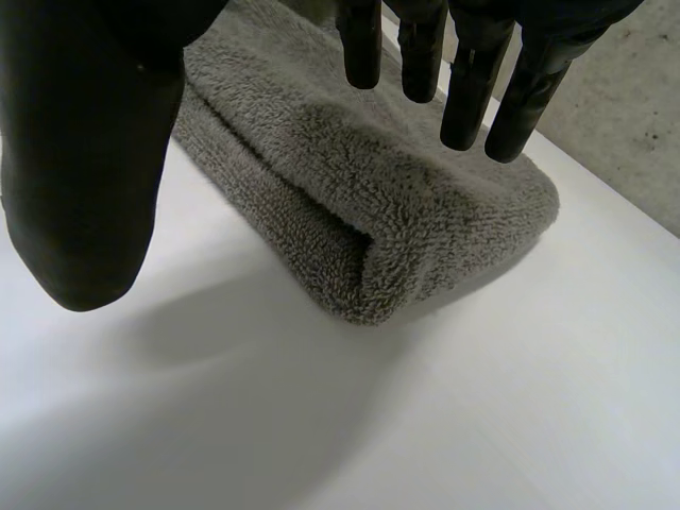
- Tell me if the point at [666, 343] is farther away than the point at [506, 474]. Answer yes or no.
- Yes
- Using depth, how far is the point at [507, 363] from the point at [210, 261] in mm?
- About 144 millimetres, straight-line.
- I want to know how far the point at [595, 184] is from the camera. Use mm.
- Maybe 545 millimetres.
- Give me the range from the camera to the point at [606, 36]. Use mm.
- Its depth is about 542 millimetres.
- Taking depth into account, what's the distance between the point at [506, 474] and the point at [368, 493] in mm?
- That's roughly 61 millimetres.
- What distance is the point at [210, 261] from the camera at in mm?
- Approximately 166 millimetres.
- Check: the point at [368, 493] nearer than 300 millimetres to camera? Answer yes or no.
- Yes
